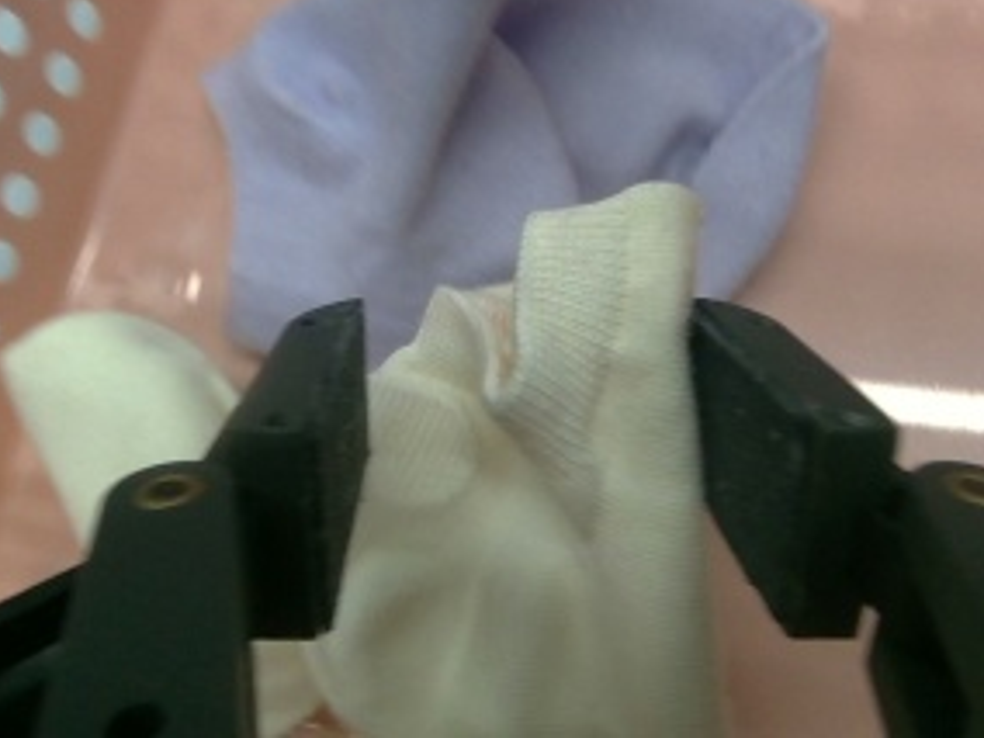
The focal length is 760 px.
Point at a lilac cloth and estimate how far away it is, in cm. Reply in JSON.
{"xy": [545, 57], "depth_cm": 13.3}
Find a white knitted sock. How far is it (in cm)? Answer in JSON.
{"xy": [524, 628], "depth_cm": 9.3}
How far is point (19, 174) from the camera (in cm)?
16.0
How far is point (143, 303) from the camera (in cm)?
17.2
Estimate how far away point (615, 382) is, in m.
0.09
